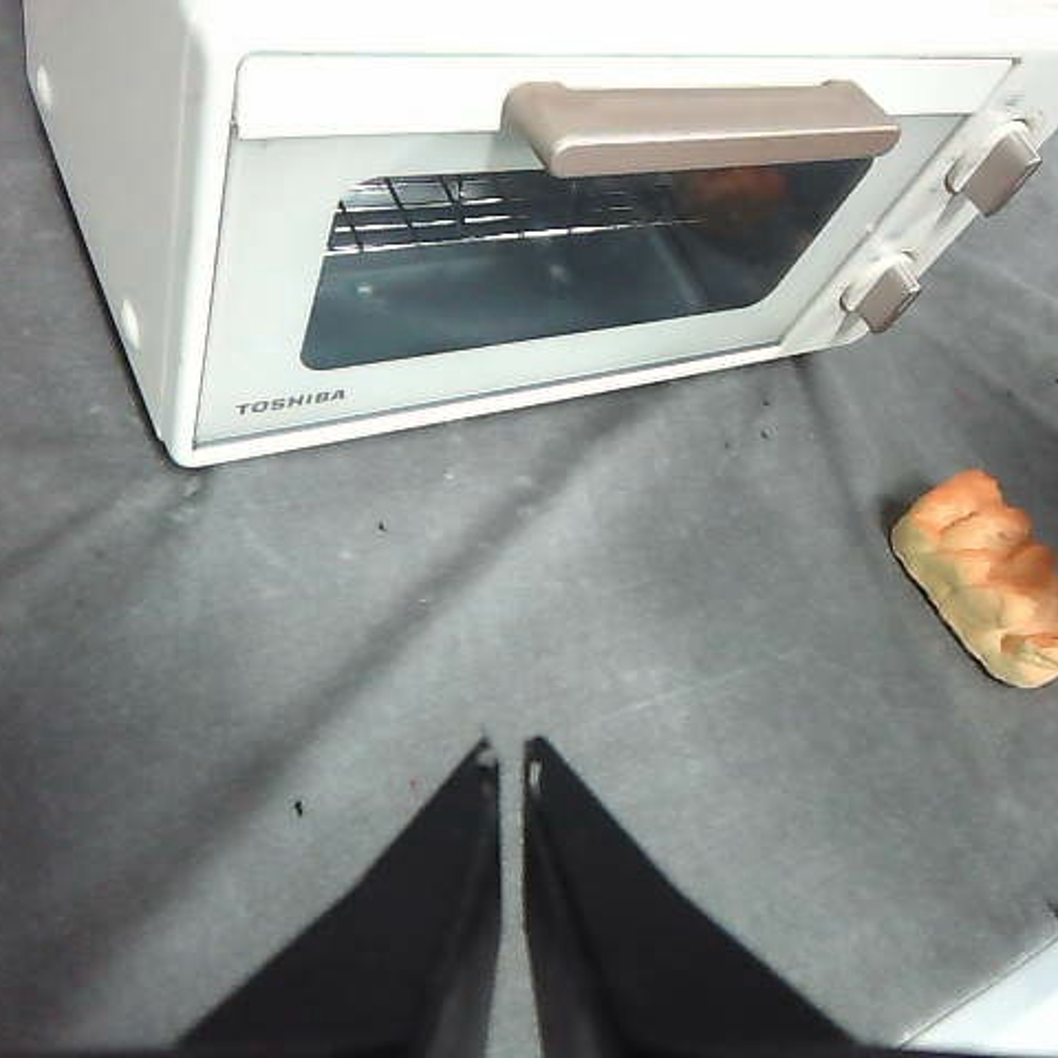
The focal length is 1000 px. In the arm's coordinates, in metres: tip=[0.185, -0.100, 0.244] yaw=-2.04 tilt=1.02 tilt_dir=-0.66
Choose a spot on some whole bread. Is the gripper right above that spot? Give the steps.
Whole bread: pixel (997, 576)
Spot straight below the gripper: (304, 1040)
Offset right in the picture: about 0.290 m
Offset up in the picture: about 0.198 m
Picture right, in the arm's axes = (cos(yaw), sin(yaw)) = (cos(-2.04), sin(-2.04)) = (-0.452, -0.892)
Picture up, in the arm's axes = (-sin(yaw), cos(yaw)) = (0.892, -0.452)
Move = offset right * picture right + offset up * picture up = 0.290 * (-0.452, -0.892) + 0.198 * (0.892, -0.452) = (0.046, -0.348) m
Target = tip + move = (0.185, -0.100) + (0.046, -0.348) = (0.231, -0.448) m
Length of the move = sqrt(0.046^2 + (-0.348)^2) = 0.351 m
Lined up (within 0.02 m)? 0.351 >= 0.02, so no
